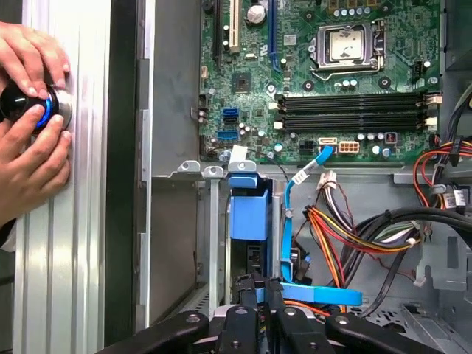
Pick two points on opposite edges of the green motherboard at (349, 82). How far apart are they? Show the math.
Physical size ~ 24.1 cm
Endpoints: (200, 82), (439, 82)
Size in pixels = 439 - 200 = 239 px
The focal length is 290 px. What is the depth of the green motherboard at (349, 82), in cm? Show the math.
Depth = focal length * physical size / size in pixels = 290 * 24.1 / 239 = 29.2 cm
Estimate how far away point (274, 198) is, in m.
0.183
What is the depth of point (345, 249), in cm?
26.0
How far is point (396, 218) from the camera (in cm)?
24.6
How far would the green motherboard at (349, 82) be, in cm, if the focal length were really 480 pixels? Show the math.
Depth = focal length * physical size / size in pixels = 480 * 24.1 / 239 = 48.4 cm
